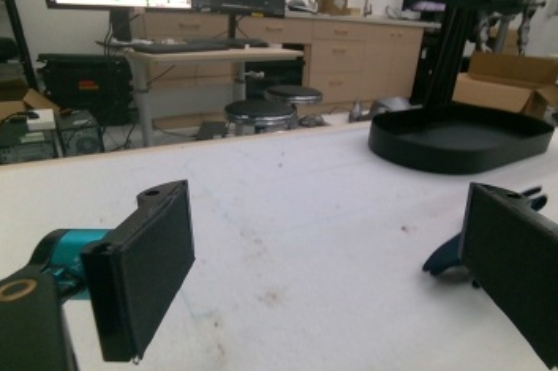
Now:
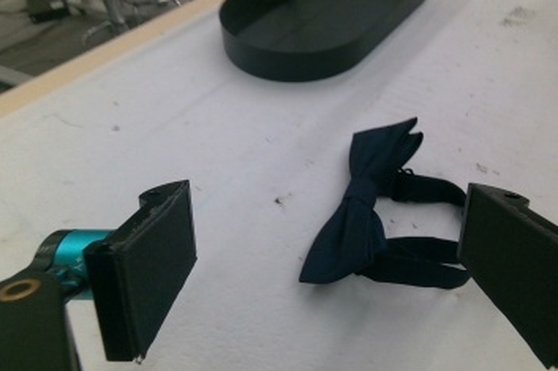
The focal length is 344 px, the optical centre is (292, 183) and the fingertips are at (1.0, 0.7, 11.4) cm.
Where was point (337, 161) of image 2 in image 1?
[456, 220]
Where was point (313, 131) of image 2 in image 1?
[437, 199]
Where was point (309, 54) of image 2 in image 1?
[440, 150]
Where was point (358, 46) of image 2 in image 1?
[482, 157]
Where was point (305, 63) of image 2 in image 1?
[433, 158]
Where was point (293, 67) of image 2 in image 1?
[424, 157]
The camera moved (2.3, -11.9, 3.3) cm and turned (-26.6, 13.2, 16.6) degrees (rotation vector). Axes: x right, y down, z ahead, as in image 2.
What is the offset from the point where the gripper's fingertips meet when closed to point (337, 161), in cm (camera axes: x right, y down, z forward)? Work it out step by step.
Same point in image 1: (456, 220)
Lens distortion: small
Corrected for the turn = (456, 220) rotated by (26.6, -13.2, -16.6) degrees = (357, 21)
Parallax in y = 21 - 161 = -140 px
Pixels from centre = 21 - 183 = -162 px
Depth = (focal length × move down - pixels from centre × move ahead) / parallax = (344 × (-11.9) - (-162) × 3.3) / (-140) = (-4093.6 - (-534.6)) / (-140) = -3559 / (-140) = 25.4 cm
Right of the camera = (x - centre x) × depth / focal length = (337 - 292) × 25.4 / 344 = 3.3 cm
Down from the camera = (y - centre y) × depth / focal length = (161 - 183) × 25.4 / 344 = -1.6 cm
Offset = (right, down, depth) - fingertips = (3.3, -1.6, 25.4) - (1.0, 0.7, 11.4) = (2.3, -2.3, 14.0) cm
Would closing now pinch that exact spot? no
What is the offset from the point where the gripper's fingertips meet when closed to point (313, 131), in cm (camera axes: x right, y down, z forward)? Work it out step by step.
Same point in image 1: (437, 199)
Lens distortion: small
Corrected for the turn = (437, 199) rotated by (26.6, -13.2, -16.6) degrees = (336, 2)
Parallax in y = 2 - 131 = -129 px
Pixels from centre = 2 - 183 = -181 px
Depth = (focal length × move down - pixels from centre × move ahead) / parallax = (344 × (-11.9) - (-181) × 3.3) / (-129) = (-4093.6 - (-597.3)) / (-129) = -3496.3 / (-129) = 27.1 cm
Right of the camera = (x - centre x) × depth / focal length = (313 - 292) × 27.1 / 344 = 1.7 cm
Down from the camera = (y - centre y) × depth / focal length = (131 - 183) × 27.1 / 344 = -4.1 cm
Offset = (right, down, depth) - fingertips = (1.7, -4.1, 27.1) - (1.0, 0.7, 11.4) = (0.7, -4.8, 15.7) cm
Would closing now pinch that exact spot? no
